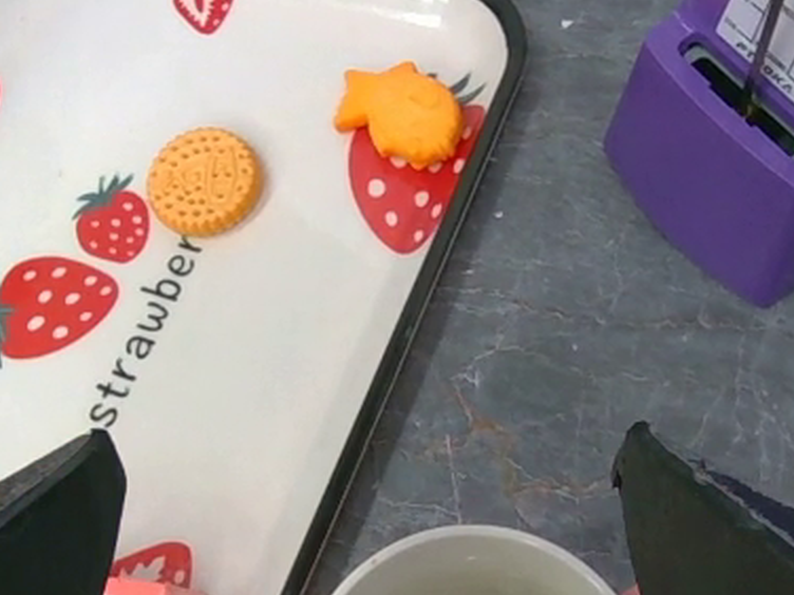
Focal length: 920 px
Q1. To centre the round cookie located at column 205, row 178 in a zoomed-in view, which direction should the view window pan, right or left?
A1. Left

Q2. For a viewer looking at a mirror reflection of this photo, which item sits on the right-hand side, the orange pastry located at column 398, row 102 or the round cookie?
A2. The round cookie

